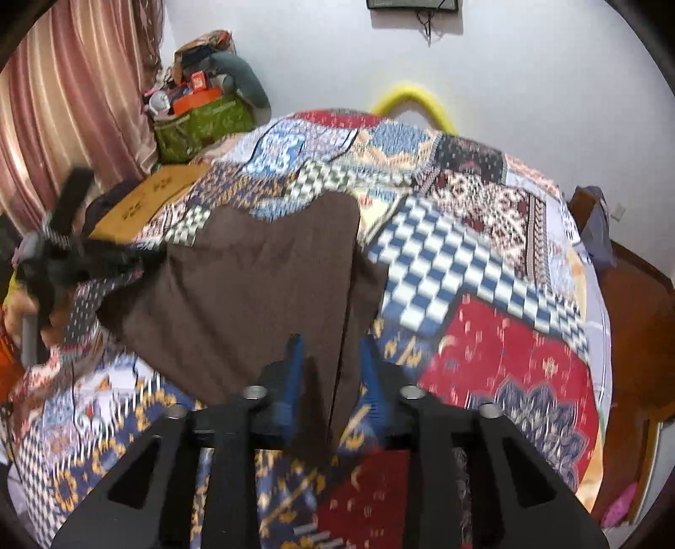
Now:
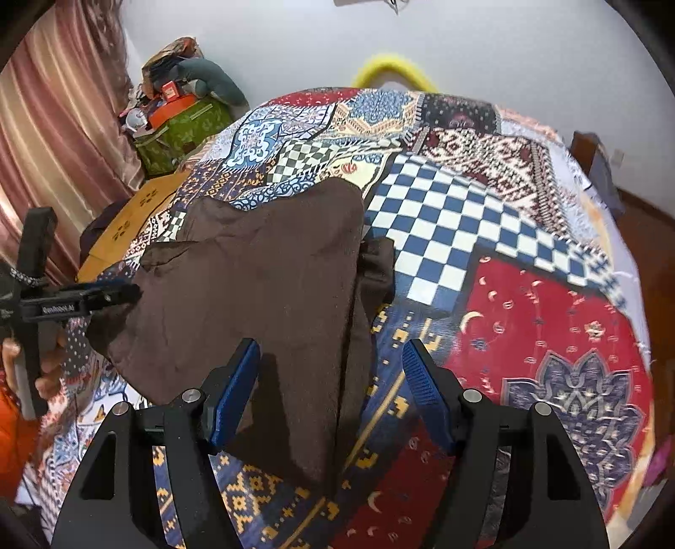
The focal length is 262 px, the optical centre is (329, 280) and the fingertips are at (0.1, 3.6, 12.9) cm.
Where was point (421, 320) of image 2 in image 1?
[407, 340]
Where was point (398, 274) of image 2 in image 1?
[394, 303]
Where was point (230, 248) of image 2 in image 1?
[244, 256]
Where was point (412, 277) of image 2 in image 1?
[405, 307]
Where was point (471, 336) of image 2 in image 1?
[445, 359]
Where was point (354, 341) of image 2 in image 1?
[347, 345]
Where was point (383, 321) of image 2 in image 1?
[378, 338]
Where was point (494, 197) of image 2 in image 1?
[484, 247]
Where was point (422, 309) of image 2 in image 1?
[410, 333]
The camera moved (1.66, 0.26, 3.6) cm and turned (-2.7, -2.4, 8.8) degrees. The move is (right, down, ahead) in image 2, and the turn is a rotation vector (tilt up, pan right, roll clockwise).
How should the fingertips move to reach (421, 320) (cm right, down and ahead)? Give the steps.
In image 1: (407, 340)
Lens distortion: small
Without the rotation = (407, 340) rotated by (2.7, 2.4, -8.8) degrees = (426, 314)
Shift in y = 314 - 320 = -6 px, too small to triangulate
Depth ≈ 13.7 cm
Right of the camera ≈ 5.1 cm
Down from the camera ≈ 2.2 cm
Offset = (right, down, depth) - fingertips = (5.1, 2.2, 13.7) - (0.1, 3.6, 12.9) = (5.0, -1.4, 0.8) cm
If I closed now, would that point be between the fingertips? maybe
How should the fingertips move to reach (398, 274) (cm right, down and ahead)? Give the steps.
In image 1: (394, 303)
Lens distortion: small
Without the rotation = (394, 303) rotated by (2.7, 2.4, -8.8) degrees = (407, 280)
Shift in x = 407 - 398 = 9 px, too small to triangulate
Depth ≈ 15.5 cm
Right of the camera = (x - centre x) * depth / focal length = (398 - 329) * 15.5 / 262 = 4.1 cm
Down from the camera = (y - centre y) * depth / focal length = (274 - 280) * 15.5 / 262 = -0.4 cm
Offset = (right, down, depth) - fingertips = (4.1, -0.4, 15.5) - (0.1, 3.6, 12.9) = (4.0, -4.0, 2.6) cm
If I closed now, would that point be between the fingertips? no
